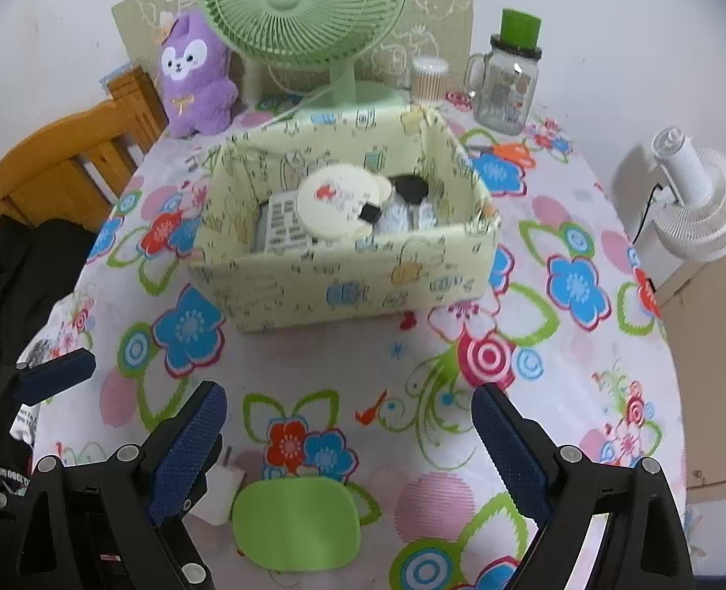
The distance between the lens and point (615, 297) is 10.4 in.
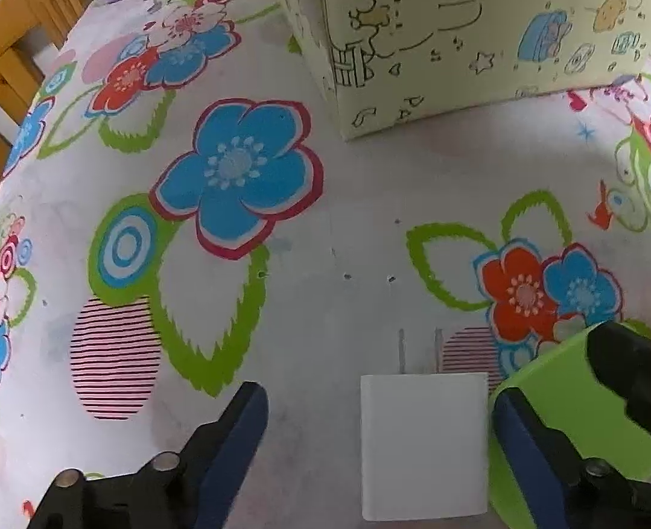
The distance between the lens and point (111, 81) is 8.9 in.
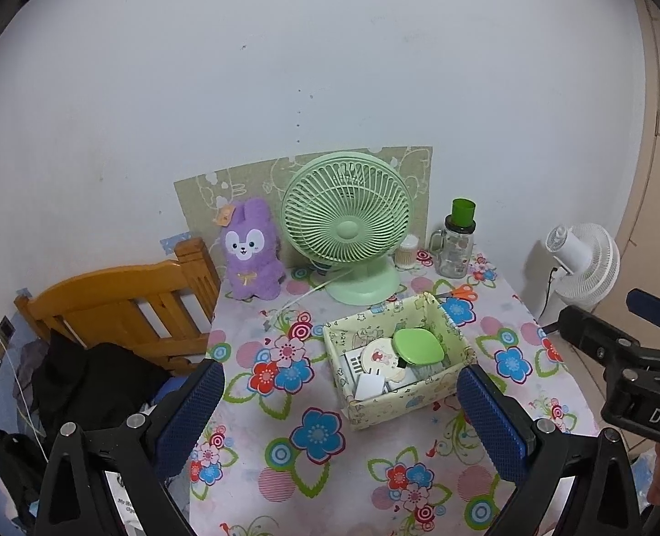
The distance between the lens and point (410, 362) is 15.5 in.
